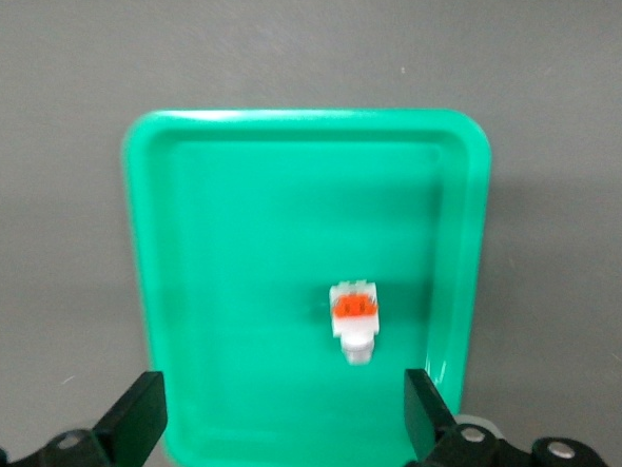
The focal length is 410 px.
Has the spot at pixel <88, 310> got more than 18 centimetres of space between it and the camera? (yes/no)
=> Yes.
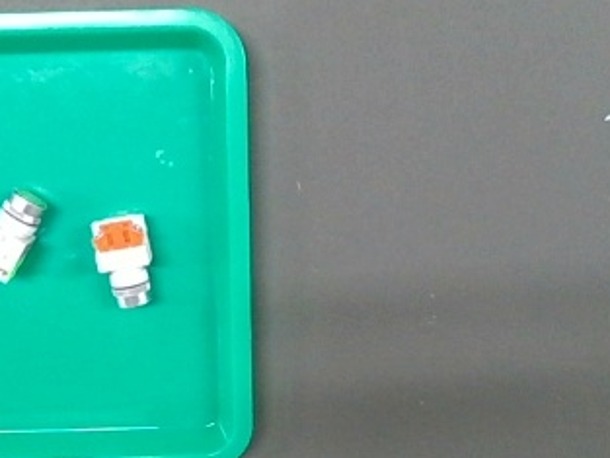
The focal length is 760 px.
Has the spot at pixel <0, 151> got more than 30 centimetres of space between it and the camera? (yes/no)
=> Yes.
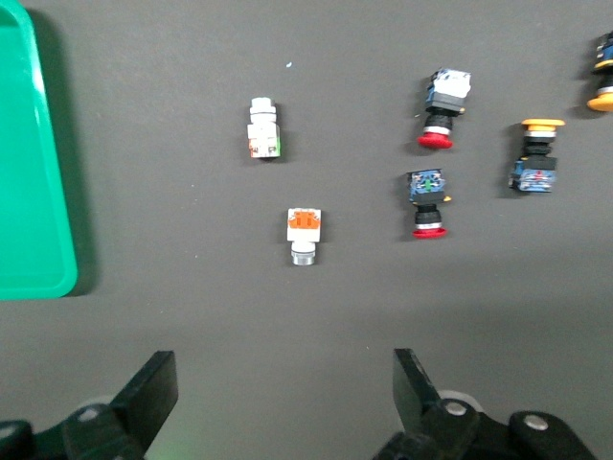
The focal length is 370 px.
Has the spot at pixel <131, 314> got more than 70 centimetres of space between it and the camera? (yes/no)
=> No.
